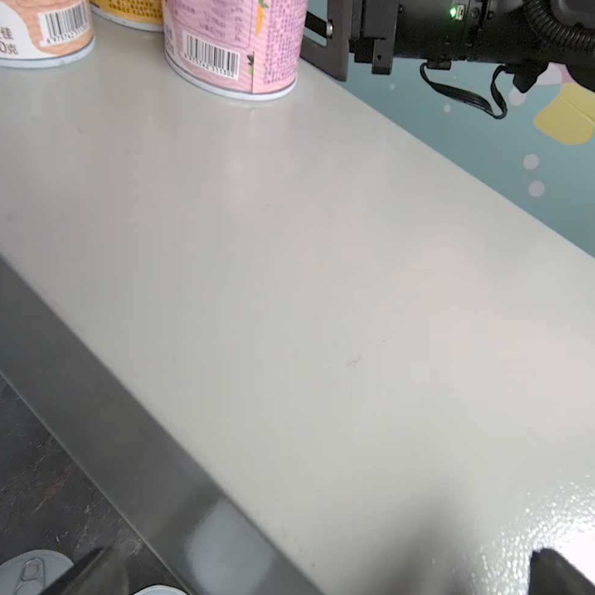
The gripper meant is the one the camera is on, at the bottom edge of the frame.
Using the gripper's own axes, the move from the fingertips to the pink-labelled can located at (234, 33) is 3.9 centimeters left, 12.3 centimeters up and 17.4 centimeters forward.
